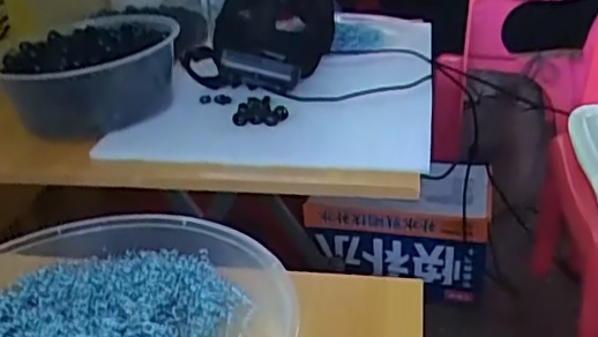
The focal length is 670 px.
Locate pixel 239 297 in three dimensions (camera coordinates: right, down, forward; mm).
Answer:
(-39, 85, 439)

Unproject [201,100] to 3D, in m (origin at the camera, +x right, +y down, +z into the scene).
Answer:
(-0.123, -0.085, 0.850)

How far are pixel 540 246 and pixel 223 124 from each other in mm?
731

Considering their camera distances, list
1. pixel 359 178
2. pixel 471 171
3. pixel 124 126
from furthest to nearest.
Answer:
1. pixel 471 171
2. pixel 124 126
3. pixel 359 178

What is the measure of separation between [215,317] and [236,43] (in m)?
0.568

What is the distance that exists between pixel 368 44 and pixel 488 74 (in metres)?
0.689

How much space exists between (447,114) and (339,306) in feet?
2.345

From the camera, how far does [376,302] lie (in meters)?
0.477

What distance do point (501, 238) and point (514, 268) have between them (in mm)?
74

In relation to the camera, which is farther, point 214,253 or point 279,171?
point 279,171

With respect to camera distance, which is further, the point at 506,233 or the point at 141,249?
the point at 506,233

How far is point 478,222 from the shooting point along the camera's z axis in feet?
3.849

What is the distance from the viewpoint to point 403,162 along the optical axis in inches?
40.22

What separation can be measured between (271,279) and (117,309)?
9.6 centimetres

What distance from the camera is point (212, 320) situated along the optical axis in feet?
1.375

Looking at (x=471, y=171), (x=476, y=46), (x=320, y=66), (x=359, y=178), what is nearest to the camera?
(x=359, y=178)

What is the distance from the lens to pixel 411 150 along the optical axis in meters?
1.001

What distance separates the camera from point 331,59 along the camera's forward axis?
3.159ft

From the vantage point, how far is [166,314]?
41.7cm

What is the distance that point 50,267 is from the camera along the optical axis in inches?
17.99

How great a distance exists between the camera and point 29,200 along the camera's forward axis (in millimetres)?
756

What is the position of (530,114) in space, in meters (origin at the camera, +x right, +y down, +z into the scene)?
(0.584, -0.135, 1.691)

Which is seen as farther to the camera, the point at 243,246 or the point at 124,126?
the point at 124,126
